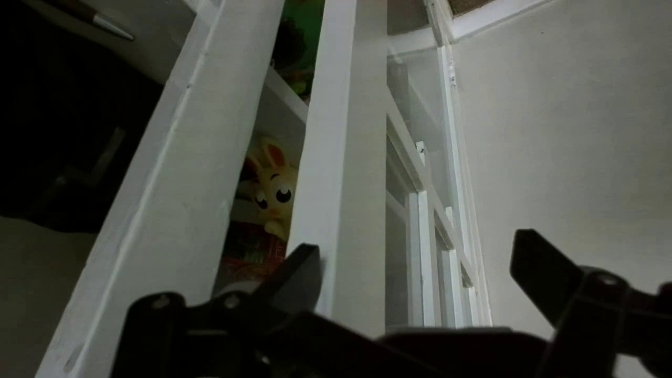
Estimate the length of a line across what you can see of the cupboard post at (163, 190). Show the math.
Physical size: about 5.0 cm
Edge pixels: (126, 174), (228, 219)
Size in the image = sqrt((228 - 126)^2 + (219 - 174)^2) = 111 px
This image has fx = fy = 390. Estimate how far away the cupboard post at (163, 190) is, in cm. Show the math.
Depth = focal length * physical size / size in the image = 390 * 5.0 / 111 = 17.6 cm
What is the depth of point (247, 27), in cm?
24.0
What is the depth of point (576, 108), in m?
0.684
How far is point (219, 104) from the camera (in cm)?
20.2
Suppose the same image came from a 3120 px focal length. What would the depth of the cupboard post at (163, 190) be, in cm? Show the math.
Depth = focal length * physical size / size in the image = 3120 * 5.0 / 111 = 140.5 cm
